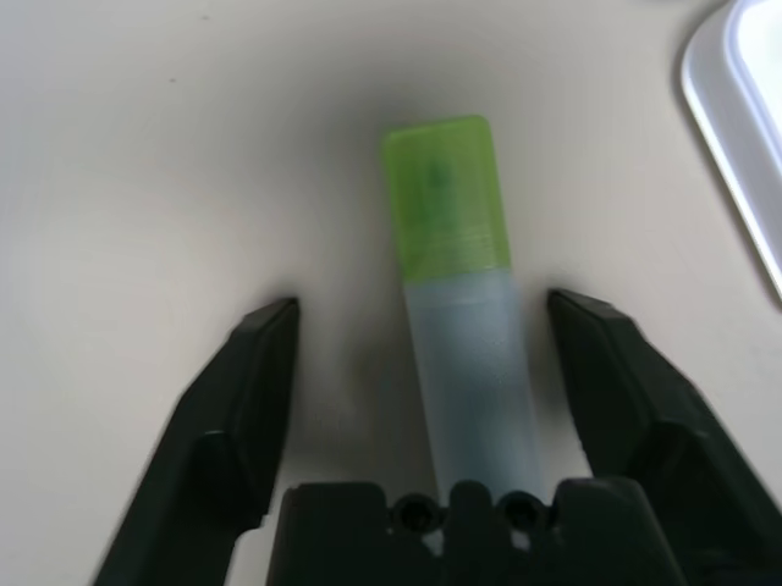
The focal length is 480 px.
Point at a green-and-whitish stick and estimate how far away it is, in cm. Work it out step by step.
Location: (458, 244)
Edge pixels: (409, 323), (520, 304)
Size in pixels = sqrt((520 - 409)**2 + (323 - 304)**2) = 113 px
True size ~ 2.6 cm
Depth = focal length * true size / size in pixels = 480 * 2.6 / 113 = 11.0 cm
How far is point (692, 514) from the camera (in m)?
0.07
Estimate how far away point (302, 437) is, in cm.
12.4
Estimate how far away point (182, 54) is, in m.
0.12
